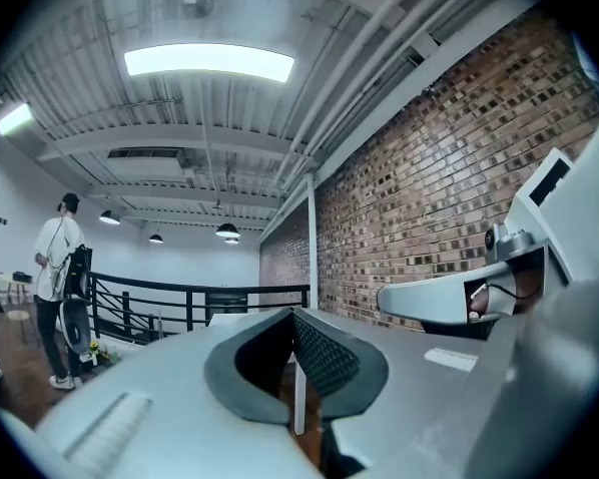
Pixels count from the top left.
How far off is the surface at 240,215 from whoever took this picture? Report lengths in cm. about 483.3 centimetres
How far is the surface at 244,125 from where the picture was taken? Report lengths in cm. about 163.1 centimetres
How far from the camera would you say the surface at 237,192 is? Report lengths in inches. about 134.0 inches
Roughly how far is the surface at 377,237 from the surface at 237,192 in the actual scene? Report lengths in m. about 3.274 metres
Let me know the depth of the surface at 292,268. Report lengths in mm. about 2898 millimetres
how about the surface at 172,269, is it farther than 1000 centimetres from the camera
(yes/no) no
